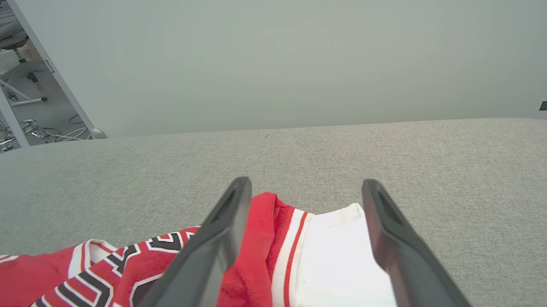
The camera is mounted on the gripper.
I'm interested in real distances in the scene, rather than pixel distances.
the spot at pixel <188, 155> distance from the spot at pixel <257, 134>: 11 cm
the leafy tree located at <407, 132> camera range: not in the image
pale wall position in the image: <297, 41>
